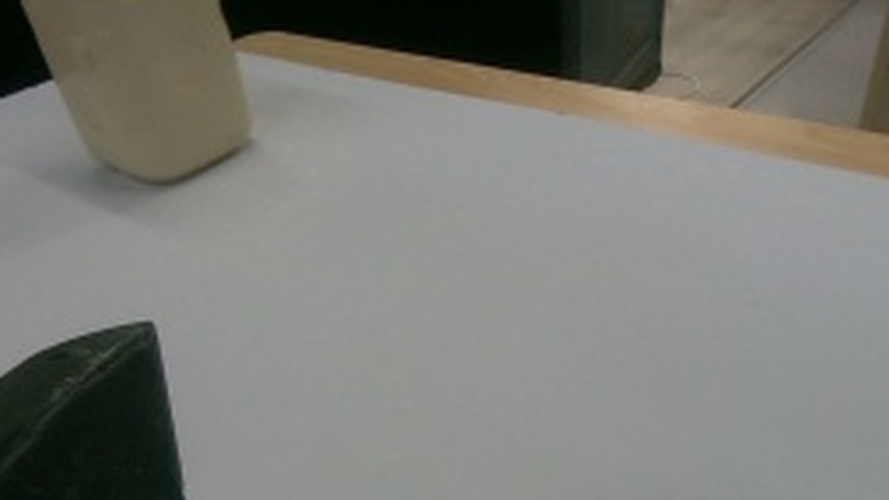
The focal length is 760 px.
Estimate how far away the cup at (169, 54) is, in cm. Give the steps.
Real span ≈ 9.4 cm
Edges: (62, 86), (229, 37)
Apparent span = √((229 − 62)² + (86 − 37)²) = 174 px
Depth = focal length × real span ÷ apparent span = 760 × 9.4 ÷ 174 = 41.1 cm
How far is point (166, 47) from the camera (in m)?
0.398
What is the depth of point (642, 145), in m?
0.437
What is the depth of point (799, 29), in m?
2.699
